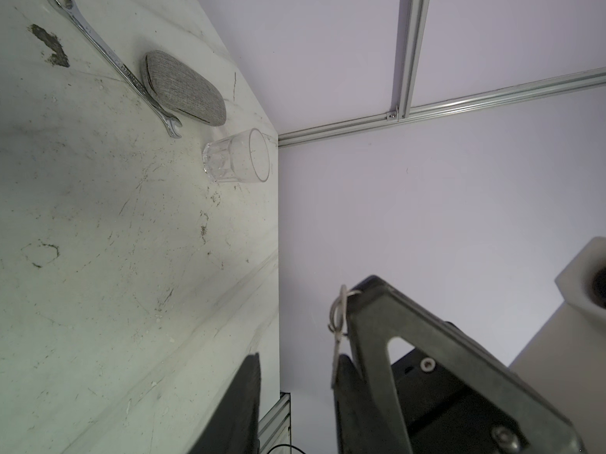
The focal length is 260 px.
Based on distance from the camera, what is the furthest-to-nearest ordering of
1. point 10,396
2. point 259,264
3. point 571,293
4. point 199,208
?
1. point 259,264
2. point 199,208
3. point 10,396
4. point 571,293

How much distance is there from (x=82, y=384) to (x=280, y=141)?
30.08 inches

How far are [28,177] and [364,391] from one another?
0.277m

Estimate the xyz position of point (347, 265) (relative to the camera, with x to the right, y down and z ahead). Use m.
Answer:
(0.127, 0.104, 0.756)

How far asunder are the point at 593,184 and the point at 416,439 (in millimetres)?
869

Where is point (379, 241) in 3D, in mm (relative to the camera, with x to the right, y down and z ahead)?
(216, 39, 747)

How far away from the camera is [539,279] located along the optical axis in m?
0.633

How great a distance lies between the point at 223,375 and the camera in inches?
17.04

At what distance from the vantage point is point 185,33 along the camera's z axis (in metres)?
0.412

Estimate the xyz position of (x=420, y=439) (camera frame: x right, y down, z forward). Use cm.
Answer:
(4.4, 7.4, 10.0)

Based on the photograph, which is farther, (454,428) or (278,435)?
(278,435)

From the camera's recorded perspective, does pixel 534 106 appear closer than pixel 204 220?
No

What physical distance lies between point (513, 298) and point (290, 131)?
2.436 ft

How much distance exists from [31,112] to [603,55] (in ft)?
3.496

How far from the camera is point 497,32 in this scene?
55.1 cm

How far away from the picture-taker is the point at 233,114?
54.5 cm

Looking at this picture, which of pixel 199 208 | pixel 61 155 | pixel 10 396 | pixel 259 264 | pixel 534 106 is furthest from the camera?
pixel 534 106

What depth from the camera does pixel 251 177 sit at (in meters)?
0.423

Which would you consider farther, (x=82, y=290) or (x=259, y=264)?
(x=259, y=264)

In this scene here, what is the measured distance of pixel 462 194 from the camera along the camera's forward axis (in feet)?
2.340

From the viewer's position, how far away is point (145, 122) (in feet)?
1.042

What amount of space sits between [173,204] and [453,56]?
0.672 metres

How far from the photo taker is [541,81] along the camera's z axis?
69.0 centimetres
